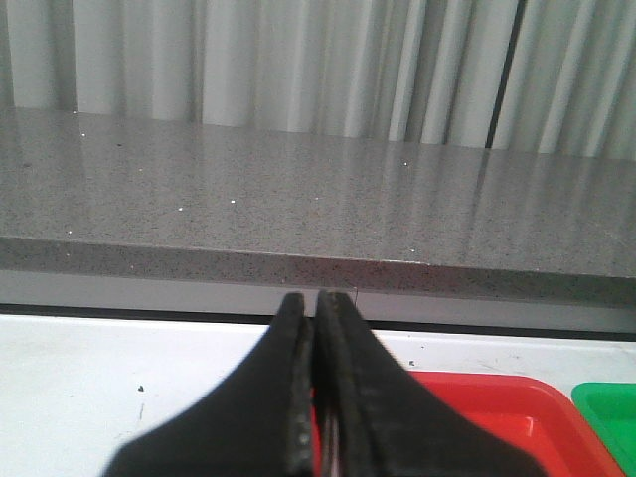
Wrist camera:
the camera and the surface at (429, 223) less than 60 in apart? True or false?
True

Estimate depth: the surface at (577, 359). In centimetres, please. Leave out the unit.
56.2

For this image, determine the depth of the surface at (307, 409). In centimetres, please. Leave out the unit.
7.4

